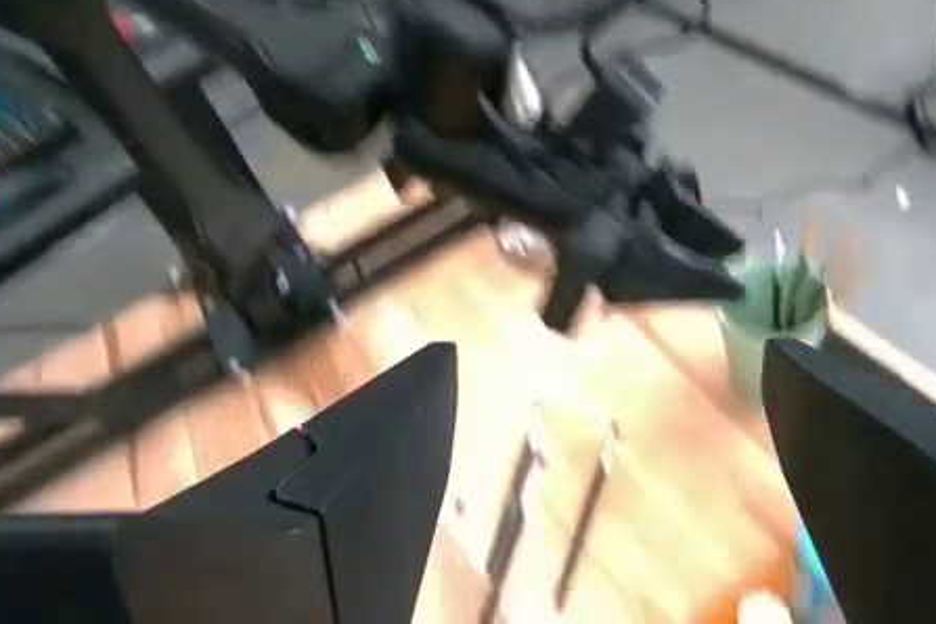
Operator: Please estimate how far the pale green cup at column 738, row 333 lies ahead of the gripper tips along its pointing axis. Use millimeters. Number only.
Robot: 329
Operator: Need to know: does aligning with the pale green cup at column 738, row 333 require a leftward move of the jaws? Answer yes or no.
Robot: no
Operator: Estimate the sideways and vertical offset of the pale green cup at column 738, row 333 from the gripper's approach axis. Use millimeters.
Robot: right 113; down 169
